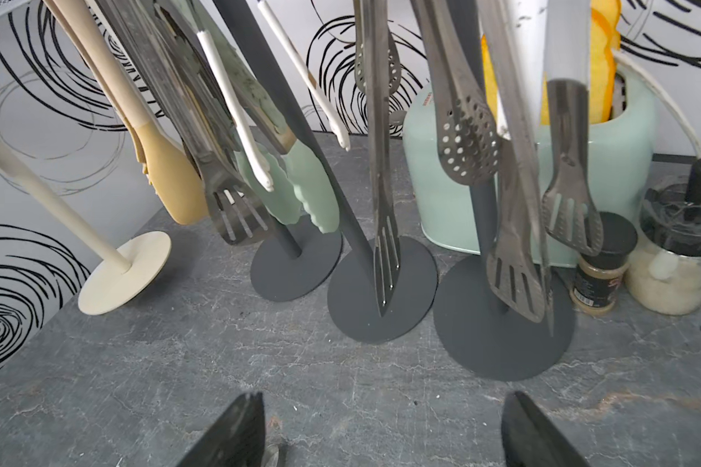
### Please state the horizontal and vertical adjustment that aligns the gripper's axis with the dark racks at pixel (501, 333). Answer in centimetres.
right by 11.7 centimetres, then down by 19.3 centimetres

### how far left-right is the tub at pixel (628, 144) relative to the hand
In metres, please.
right by 0.189 metres

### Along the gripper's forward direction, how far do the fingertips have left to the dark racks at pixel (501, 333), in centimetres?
21.6 centimetres

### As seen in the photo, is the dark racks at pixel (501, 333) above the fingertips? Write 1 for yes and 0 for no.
1

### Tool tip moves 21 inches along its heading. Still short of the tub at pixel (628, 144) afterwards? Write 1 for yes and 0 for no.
0

